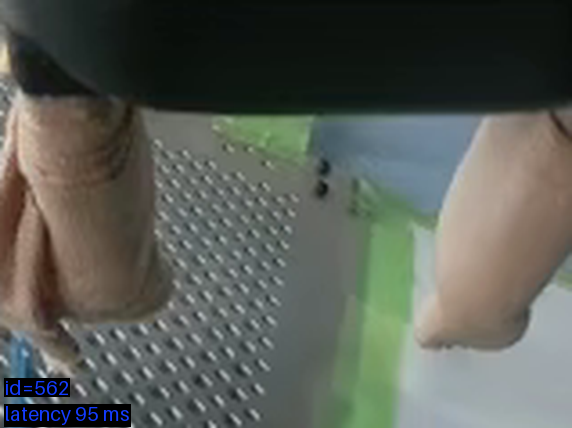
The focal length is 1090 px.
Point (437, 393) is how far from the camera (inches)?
25.4 inches
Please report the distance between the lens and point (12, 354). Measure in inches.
21.0 inches
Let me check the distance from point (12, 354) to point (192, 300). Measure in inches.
4.8 inches
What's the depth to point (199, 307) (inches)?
24.4 inches
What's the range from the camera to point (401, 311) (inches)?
27.4 inches
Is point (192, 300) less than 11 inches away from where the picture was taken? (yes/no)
no
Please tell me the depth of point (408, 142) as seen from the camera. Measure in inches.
35.5 inches
